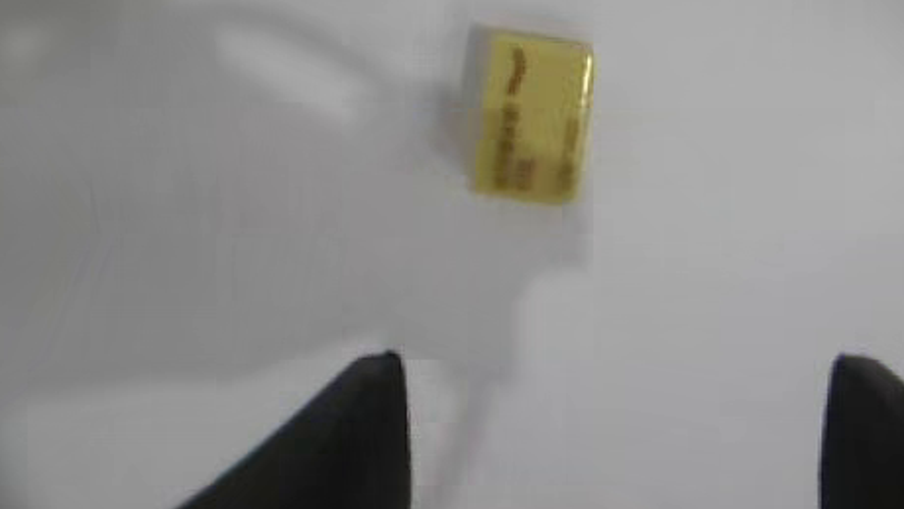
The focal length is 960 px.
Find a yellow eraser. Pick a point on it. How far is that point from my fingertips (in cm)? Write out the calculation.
Where the fingertips would meet: at (612, 421), depth ~ 12.0 cm
Yellow eraser: at (539, 79), depth ~ 18.0 cm
Ahead = object depth - fingertip depth = 18.0 - 12.0 = 6.0 cm
Right of the fingertips ~ -1.3 cm
Down from the fingertips ~ -4.8 cm
Total distance = sqrt(ahead**2 + right**2 + down**2) = sqrt(6.0**2 + (-1.3)**2 + (-4.8)**2) = 7.8 cm
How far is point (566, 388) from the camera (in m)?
0.201
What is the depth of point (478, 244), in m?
0.195
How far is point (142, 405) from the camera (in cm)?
19.7
